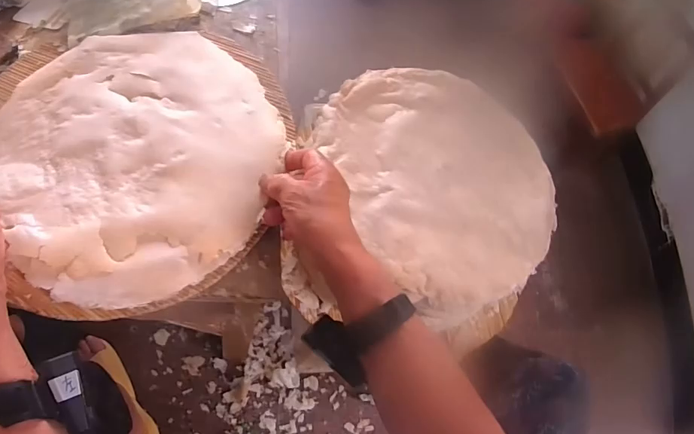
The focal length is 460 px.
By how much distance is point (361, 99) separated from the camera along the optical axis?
0.625 meters

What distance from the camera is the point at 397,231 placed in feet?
1.829

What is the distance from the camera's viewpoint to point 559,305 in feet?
3.603

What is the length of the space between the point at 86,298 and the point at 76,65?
0.982 ft

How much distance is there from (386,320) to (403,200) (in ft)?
0.779

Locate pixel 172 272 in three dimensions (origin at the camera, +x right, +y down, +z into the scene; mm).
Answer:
(-161, 54, 407)

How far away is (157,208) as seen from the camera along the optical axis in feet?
1.387

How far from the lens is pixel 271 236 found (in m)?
0.469

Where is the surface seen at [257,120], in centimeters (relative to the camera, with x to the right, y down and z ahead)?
(-9.6, -10.6, 48.9)

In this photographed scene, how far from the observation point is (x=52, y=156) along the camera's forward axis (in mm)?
427

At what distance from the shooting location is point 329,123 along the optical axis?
597 millimetres

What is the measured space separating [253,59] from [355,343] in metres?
0.393

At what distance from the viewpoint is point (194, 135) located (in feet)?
1.517

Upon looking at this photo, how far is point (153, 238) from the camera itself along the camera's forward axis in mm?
413

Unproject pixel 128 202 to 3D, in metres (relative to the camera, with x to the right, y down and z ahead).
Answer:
(-0.215, -0.013, 0.419)
